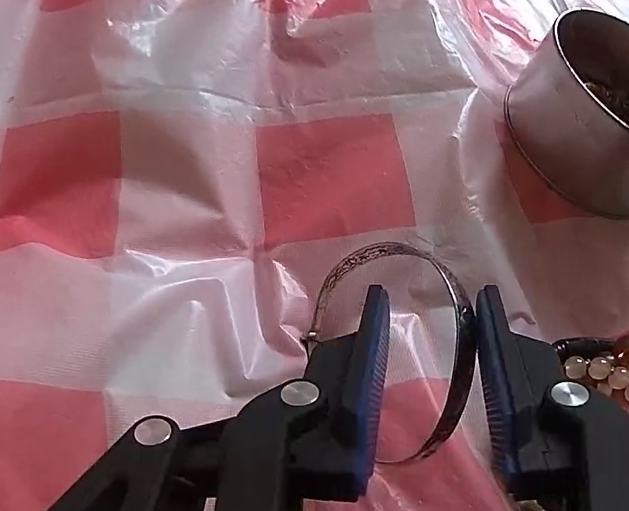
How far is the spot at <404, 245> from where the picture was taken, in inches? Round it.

7 in

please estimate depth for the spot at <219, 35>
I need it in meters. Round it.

0.19 m

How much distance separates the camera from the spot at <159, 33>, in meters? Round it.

0.18 m

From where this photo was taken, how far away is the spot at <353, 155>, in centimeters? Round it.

18 cm

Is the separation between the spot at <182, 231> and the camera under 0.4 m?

yes

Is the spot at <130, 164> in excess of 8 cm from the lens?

yes

